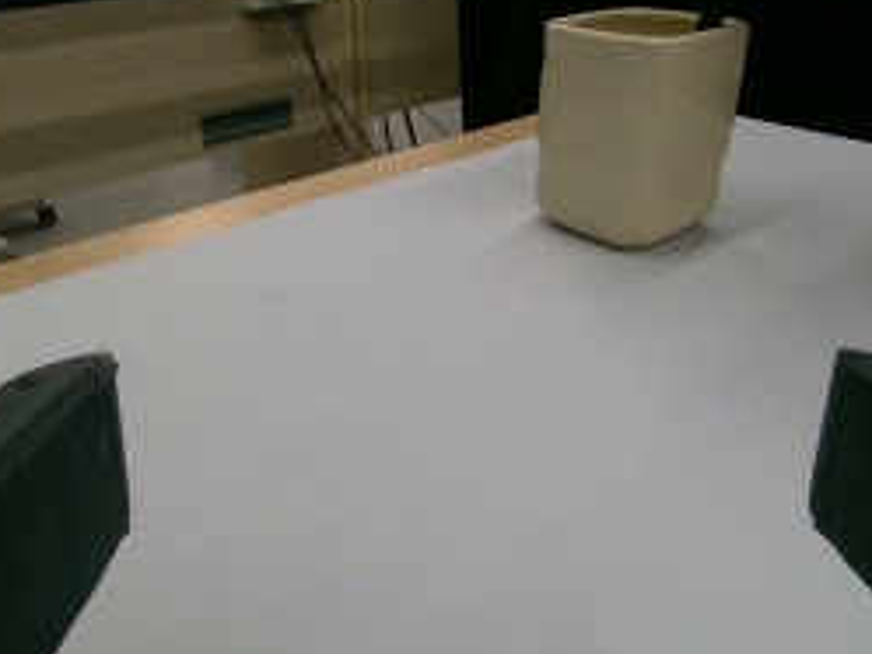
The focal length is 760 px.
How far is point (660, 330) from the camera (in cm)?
33.3
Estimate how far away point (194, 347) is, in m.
0.336
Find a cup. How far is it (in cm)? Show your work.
Pixel: (639, 75)
Endpoints: (541, 117), (729, 138)
Apparent size = sqrt((729 - 541)^2 + (138 - 117)^2) = 189 px
Actual size ≈ 9.6 cm
Depth = focal length * actual size / apparent size = 760 * 9.6 / 189 = 38.6 cm
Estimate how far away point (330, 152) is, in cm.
170.7
